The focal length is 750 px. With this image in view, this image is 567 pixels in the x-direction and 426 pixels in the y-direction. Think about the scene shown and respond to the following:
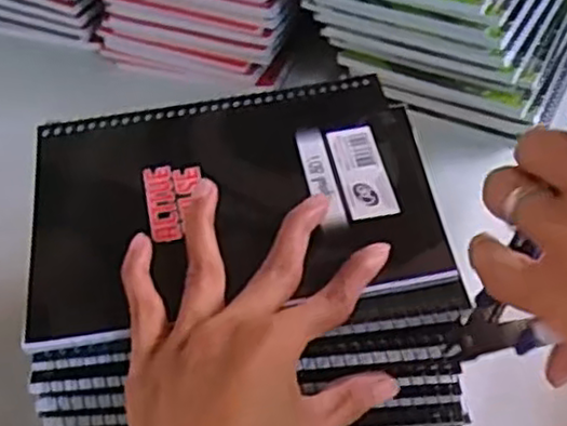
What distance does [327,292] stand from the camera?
0.33 m

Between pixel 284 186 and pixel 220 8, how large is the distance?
10.62 inches

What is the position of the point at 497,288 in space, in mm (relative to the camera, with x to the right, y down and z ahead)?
(76, 27, 267)

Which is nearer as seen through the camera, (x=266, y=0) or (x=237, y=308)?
(x=237, y=308)

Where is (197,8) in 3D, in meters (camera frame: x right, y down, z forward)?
(-0.071, -0.167, 0.616)

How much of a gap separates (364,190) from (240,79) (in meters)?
0.28

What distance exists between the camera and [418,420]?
1.160 feet

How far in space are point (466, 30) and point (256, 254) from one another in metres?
0.26

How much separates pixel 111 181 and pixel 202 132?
0.06 meters

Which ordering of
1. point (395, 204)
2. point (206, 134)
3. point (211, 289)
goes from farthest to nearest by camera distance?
point (206, 134), point (395, 204), point (211, 289)

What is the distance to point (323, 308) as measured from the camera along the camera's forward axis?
1.036ft

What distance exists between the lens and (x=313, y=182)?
0.39 metres

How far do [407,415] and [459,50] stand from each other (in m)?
0.28

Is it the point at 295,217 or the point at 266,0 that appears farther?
the point at 266,0

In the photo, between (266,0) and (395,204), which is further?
(266,0)

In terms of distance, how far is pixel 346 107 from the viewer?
424mm

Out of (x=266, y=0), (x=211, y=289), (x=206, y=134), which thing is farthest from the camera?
(x=266, y=0)

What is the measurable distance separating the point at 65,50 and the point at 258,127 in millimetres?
337

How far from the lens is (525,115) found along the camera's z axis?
53.7cm

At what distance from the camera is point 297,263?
13.25 inches

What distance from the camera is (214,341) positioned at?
11.62 inches

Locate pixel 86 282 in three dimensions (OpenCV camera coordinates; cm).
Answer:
(-9.3, 3.3, 35.8)

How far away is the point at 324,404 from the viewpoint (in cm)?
31.0
